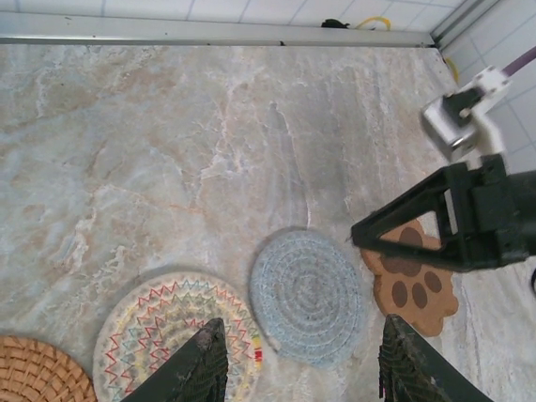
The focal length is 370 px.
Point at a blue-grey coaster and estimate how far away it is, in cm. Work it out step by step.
Location: (308, 297)
Endpoints: (286, 357), (327, 235)
Span in the image = sqrt((327 - 286)**2 + (357 - 235)**2) = 129 px
Physical span ~ 10.6 cm
Distance from the camera = focal length * physical span / span in the image = 370 * 10.6 / 129 = 30.4 cm
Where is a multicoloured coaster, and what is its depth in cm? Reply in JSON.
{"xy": [174, 325], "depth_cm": 23.7}
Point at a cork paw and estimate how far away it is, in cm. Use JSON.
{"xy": [413, 283], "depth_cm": 35.7}
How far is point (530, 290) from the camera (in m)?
0.465
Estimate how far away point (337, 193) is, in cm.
35.7
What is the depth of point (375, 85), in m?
0.454
